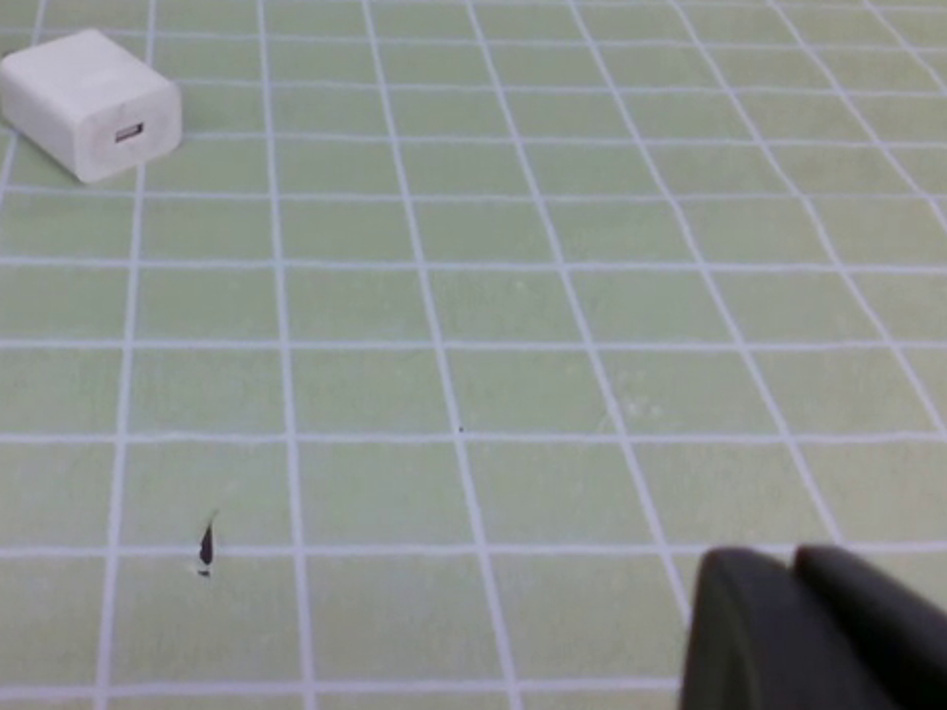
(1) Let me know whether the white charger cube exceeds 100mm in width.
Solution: no
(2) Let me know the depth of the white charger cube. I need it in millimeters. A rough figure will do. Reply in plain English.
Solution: The white charger cube is at a depth of 441mm.
